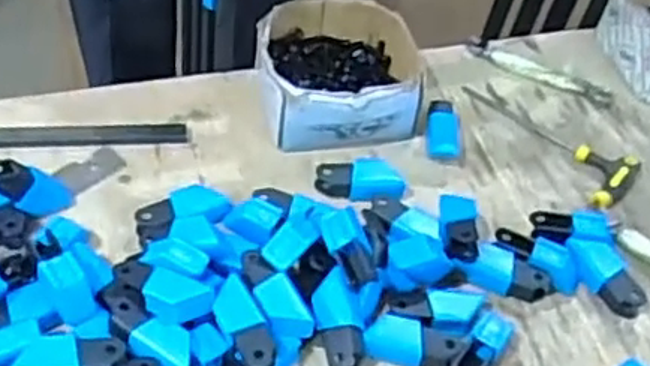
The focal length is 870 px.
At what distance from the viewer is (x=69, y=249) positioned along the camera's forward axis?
73.5 cm

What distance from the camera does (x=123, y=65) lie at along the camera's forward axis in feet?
4.51

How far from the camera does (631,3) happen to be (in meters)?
1.06

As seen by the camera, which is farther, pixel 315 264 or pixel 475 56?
pixel 475 56

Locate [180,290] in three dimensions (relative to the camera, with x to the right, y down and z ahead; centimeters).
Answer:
(-11.7, 8.7, 70.3)

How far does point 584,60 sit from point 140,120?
0.56m

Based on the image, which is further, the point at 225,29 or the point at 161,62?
the point at 161,62

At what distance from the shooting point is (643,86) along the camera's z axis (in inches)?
41.20

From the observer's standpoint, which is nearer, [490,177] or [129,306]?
[129,306]

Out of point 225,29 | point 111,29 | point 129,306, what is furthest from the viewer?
point 111,29

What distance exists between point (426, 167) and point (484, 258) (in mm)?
151

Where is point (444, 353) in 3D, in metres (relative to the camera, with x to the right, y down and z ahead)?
(0.099, 0.142, 0.731)

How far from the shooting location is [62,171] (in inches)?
33.08

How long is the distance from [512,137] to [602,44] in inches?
9.63

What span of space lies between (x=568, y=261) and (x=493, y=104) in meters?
0.25

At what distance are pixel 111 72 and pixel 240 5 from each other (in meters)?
0.51

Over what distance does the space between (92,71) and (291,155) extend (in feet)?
2.00

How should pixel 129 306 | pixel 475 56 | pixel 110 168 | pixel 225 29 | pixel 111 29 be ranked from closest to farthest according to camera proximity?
pixel 129 306 → pixel 110 168 → pixel 225 29 → pixel 475 56 → pixel 111 29

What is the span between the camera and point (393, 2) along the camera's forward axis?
9.100 ft

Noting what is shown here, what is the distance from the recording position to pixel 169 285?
705 millimetres

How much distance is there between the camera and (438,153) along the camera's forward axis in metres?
0.92

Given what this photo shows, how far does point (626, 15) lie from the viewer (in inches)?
42.05

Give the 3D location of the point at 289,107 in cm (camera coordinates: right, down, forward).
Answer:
(-3.5, -7.5, 86.4)
